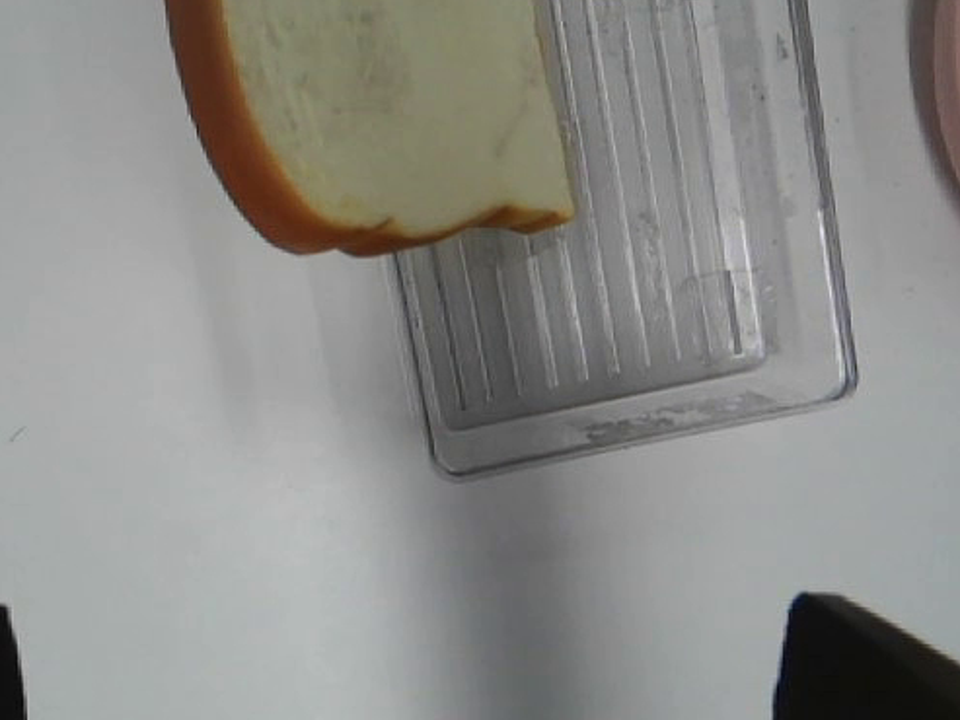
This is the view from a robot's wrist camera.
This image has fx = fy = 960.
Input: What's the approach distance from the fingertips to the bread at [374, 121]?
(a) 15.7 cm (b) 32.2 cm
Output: a
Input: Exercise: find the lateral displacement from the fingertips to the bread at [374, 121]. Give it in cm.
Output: left 0.4 cm
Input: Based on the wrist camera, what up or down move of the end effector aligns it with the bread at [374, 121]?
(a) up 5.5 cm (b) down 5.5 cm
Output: a
